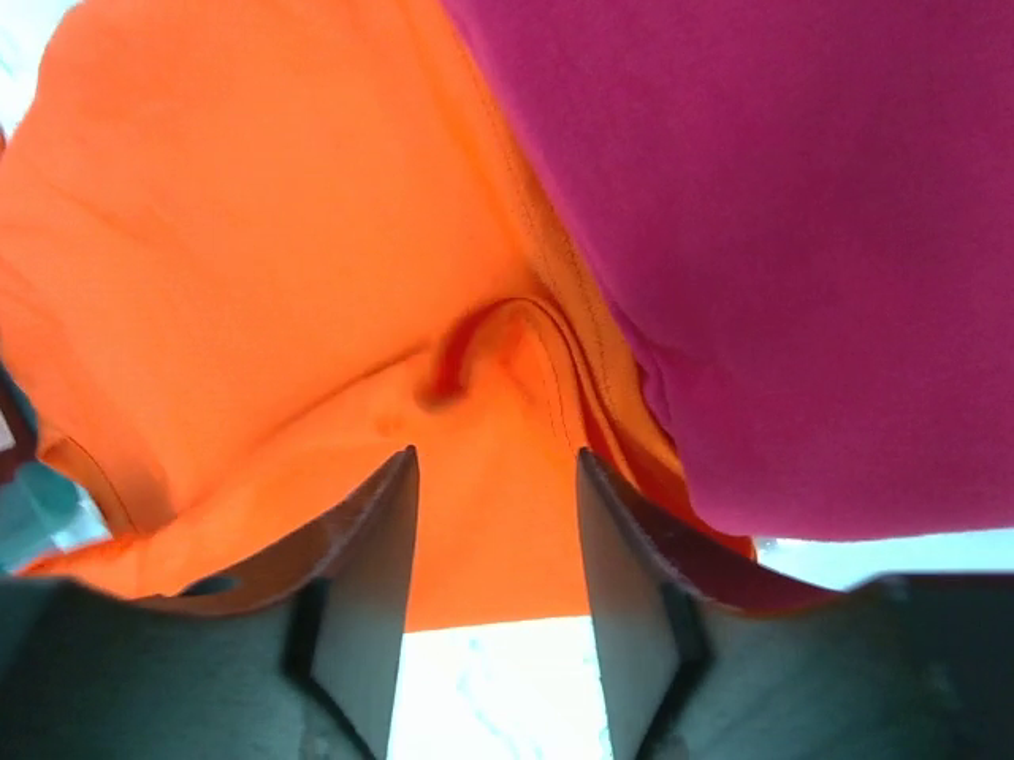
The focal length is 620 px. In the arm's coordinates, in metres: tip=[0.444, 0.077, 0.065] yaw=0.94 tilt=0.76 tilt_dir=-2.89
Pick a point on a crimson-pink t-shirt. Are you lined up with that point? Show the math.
Crimson-pink t-shirt: at (761, 238)
Going straight down, the gripper lands at: (584, 404)
Error right in the image ≈ 0.047 m
Error up in the image ≈ 0.056 m
Image right, in the arm's axes = (cos(yaw), sin(yaw)) = (cos(0.94), sin(0.94)) = (0.590, 0.808)
Image up, in the arm's axes = (-sin(yaw), cos(yaw)) = (-0.808, 0.590)
Move = error right × image right + error up × image up = 0.047 × (0.590, 0.808) + 0.056 × (-0.808, 0.590) = (-0.018, 0.071) m
Goal = tip + move = (0.444, 0.077) + (-0.018, 0.071) = (0.426, 0.148) m
Distance to move = √((-0.018)² + 0.071²) = 0.073 m
Lined up (within 0.02 m)? 0.073 ≥ 0.02, so no
